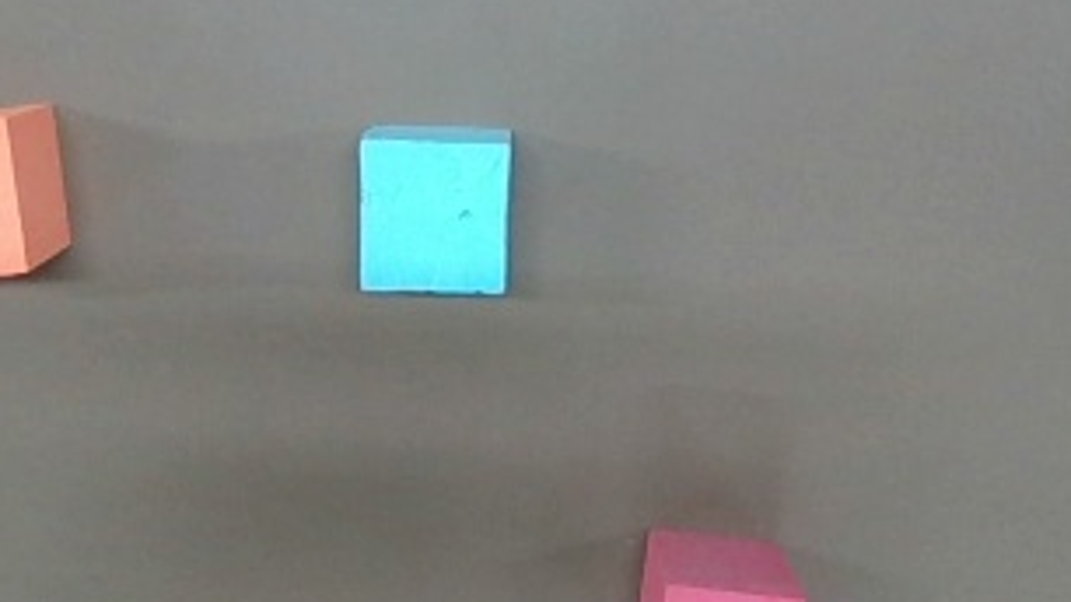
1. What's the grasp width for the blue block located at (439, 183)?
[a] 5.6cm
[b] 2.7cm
a
